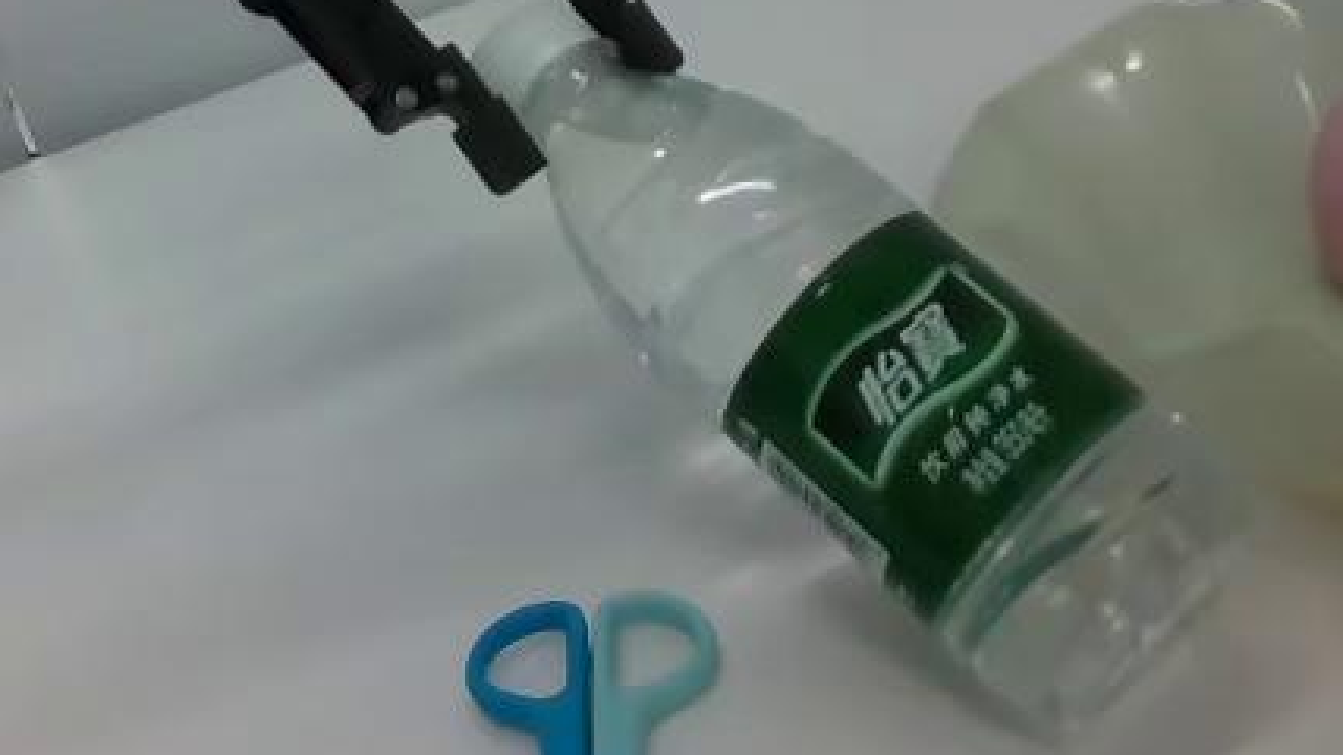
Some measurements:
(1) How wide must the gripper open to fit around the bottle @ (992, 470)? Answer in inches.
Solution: 2.2 in
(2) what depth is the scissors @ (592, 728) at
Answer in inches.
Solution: 15.2 in
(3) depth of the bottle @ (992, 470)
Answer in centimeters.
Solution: 33.6 cm
